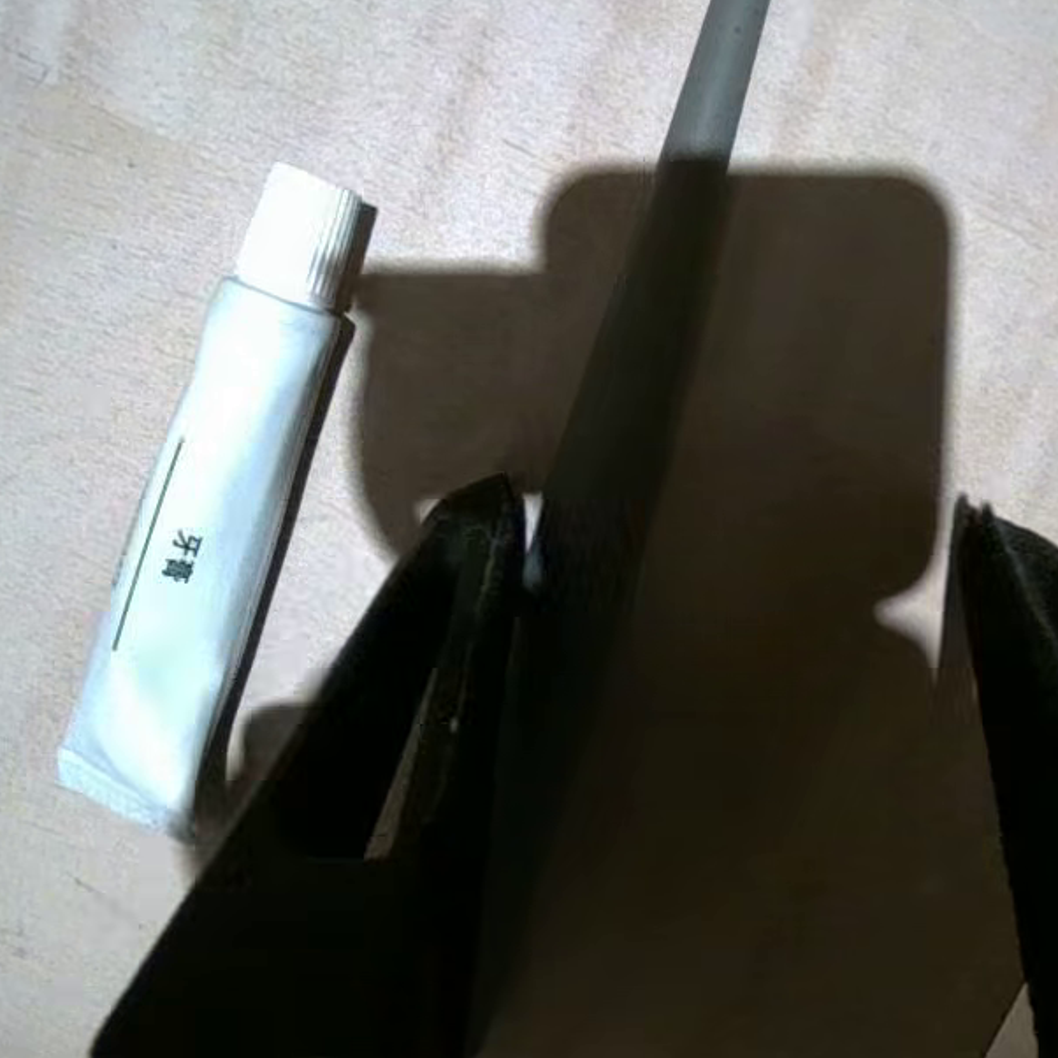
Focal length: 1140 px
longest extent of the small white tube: 2.9 inches.
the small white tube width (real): 0.6 inches.
